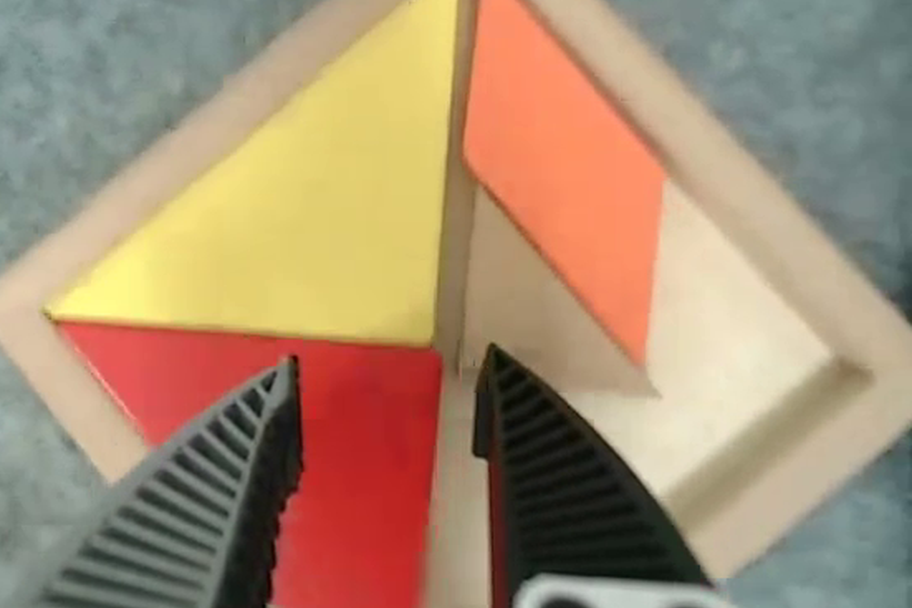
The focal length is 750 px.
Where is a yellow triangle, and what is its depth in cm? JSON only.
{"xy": [307, 236], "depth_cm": 13.8}
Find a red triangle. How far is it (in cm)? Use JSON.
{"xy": [355, 522], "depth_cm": 13.6}
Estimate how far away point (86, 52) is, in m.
0.149
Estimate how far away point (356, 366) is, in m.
0.136
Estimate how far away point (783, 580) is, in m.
0.139
